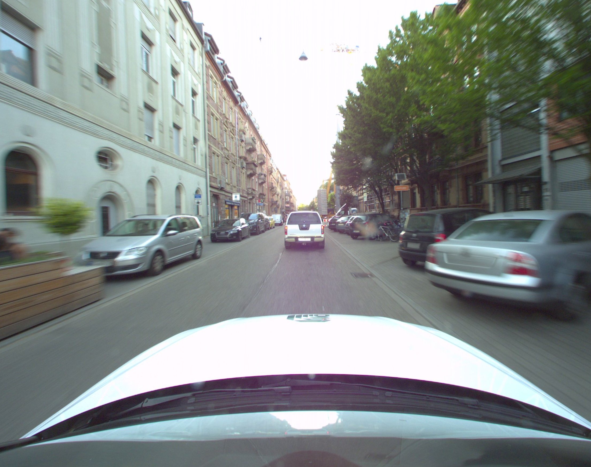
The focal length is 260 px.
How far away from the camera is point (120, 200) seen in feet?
37.9

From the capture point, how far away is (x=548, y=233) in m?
3.54

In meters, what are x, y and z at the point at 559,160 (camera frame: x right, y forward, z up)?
(12.59, 11.78, 3.44)

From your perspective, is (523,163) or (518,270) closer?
(518,270)

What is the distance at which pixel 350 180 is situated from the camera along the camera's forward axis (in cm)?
2251

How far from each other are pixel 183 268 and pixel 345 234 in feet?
44.3

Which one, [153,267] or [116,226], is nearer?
[153,267]

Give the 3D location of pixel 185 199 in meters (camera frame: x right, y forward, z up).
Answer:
(-7.41, 17.66, 2.31)

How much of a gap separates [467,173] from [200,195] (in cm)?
1931

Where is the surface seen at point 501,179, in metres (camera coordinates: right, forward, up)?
(10.99, 13.33, 2.86)

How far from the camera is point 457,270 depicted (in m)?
3.82

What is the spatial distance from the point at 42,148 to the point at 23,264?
6.62 meters

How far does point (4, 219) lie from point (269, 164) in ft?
176

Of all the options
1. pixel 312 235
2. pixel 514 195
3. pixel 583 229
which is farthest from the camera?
pixel 514 195

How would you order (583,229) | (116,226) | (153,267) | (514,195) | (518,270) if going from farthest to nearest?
(514,195)
(116,226)
(153,267)
(583,229)
(518,270)

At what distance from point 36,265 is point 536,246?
692cm

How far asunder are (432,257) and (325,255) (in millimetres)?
5820

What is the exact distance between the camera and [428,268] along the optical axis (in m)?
4.20

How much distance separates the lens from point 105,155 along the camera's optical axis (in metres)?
11.4

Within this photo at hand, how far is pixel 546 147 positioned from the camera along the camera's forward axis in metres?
12.2

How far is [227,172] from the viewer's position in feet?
91.0

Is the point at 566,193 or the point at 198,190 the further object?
the point at 198,190

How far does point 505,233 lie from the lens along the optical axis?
3795 mm
